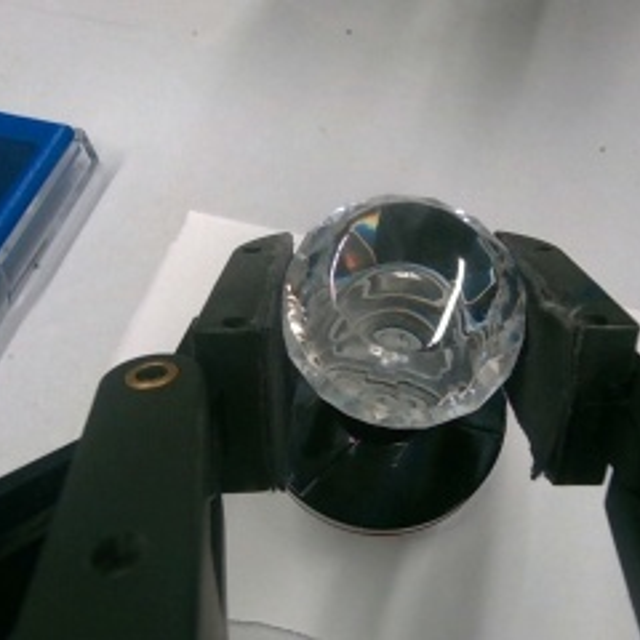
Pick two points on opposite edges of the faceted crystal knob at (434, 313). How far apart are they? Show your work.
True size ~ 3.3 cm
Endpoints: (284, 313), (524, 313)
Apparent size = 524 - 284 = 240 px
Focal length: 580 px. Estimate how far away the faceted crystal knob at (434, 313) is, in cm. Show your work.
Distance = focal length * true size / apparent size = 580 * 3.3 / 240 = 8.0 cm
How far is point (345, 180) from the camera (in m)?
0.19
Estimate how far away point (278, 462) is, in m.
0.08
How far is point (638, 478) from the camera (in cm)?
6.9
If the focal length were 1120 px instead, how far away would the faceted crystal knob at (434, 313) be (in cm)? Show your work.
Distance = focal length * true size / apparent size = 1120 * 3.3 / 240 = 15.4 cm
